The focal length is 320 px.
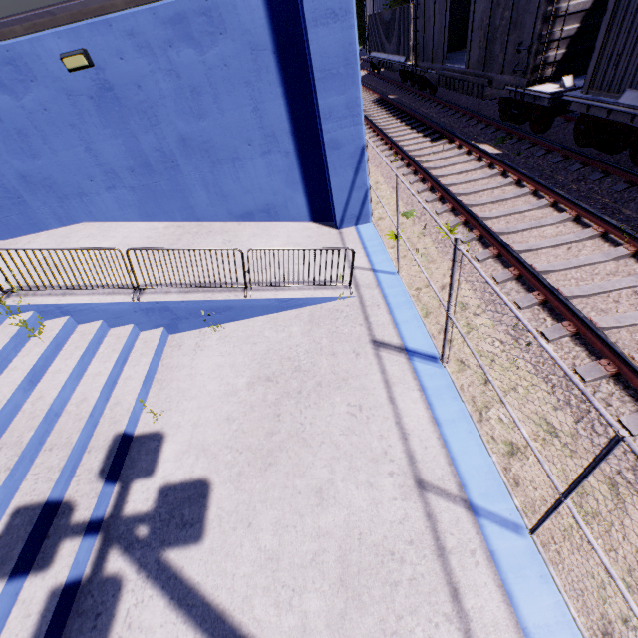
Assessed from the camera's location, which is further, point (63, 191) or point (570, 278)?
point (63, 191)

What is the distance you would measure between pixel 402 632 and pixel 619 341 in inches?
186

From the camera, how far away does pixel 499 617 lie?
286 centimetres

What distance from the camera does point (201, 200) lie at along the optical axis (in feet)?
27.5

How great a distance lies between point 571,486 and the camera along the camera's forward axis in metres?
2.41

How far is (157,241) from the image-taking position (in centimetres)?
786

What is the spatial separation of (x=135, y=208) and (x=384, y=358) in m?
7.53

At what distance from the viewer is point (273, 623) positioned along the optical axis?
10.2 ft

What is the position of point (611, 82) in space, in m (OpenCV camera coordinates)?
(7.15, -5.78, 7.79)

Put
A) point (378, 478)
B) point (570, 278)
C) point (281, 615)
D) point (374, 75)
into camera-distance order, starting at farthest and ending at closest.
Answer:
point (374, 75), point (570, 278), point (378, 478), point (281, 615)

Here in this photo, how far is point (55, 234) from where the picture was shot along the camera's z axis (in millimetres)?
8156

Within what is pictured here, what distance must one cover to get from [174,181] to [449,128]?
11.8 metres

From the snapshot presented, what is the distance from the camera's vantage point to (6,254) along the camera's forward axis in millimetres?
7730

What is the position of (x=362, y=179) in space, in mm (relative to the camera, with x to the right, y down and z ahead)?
(1082, -3470, 7961)

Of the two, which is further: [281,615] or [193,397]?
[193,397]

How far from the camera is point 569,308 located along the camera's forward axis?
16.0 feet

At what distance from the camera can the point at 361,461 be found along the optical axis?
4094 mm

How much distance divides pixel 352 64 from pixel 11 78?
6.88 m

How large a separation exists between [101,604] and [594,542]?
4.76 metres

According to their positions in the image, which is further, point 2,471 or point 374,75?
point 374,75

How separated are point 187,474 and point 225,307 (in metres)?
3.10

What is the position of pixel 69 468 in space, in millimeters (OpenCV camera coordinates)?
(-3413, 2037, 4359)

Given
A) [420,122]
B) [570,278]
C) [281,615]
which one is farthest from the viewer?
[420,122]
